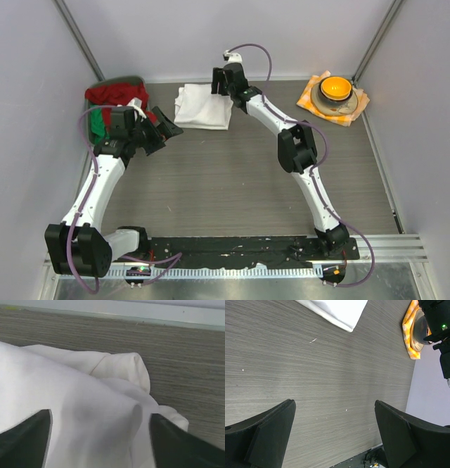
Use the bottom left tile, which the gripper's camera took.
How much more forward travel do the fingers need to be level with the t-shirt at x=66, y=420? 2.1 centimeters
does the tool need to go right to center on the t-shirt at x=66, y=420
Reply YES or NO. NO
